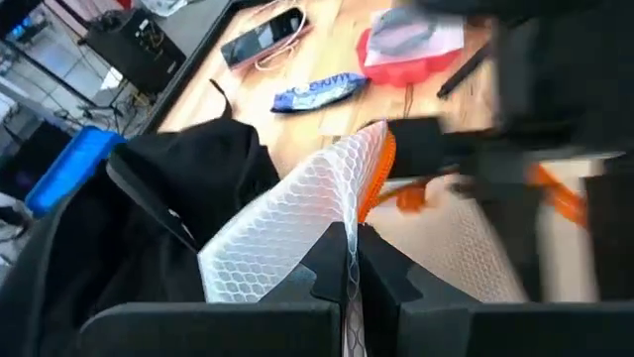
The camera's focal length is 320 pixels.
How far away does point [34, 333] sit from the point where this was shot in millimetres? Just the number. 276
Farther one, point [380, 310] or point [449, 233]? point [449, 233]
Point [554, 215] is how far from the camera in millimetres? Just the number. 233
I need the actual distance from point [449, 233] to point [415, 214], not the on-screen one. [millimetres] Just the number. 32
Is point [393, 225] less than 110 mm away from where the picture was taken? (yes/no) no
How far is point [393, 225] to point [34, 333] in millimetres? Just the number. 326
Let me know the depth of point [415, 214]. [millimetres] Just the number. 277
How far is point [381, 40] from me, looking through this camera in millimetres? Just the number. 375
